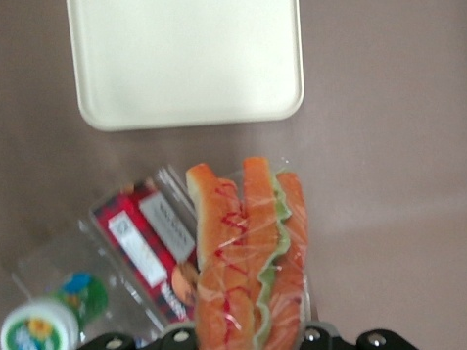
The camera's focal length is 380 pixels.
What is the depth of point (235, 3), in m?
0.447
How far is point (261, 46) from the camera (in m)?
0.454
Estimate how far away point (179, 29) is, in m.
0.446
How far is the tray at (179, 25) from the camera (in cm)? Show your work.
Actual size ≈ 27.2 cm
Edges: (70, 35), (300, 21)
Size in pixels = sqrt((300 - 70)^2 + (35 - 21)^2) = 230 px
Depth = focal length * actual size / size in pixels = 380 * 27.2 / 230 = 44.9 cm
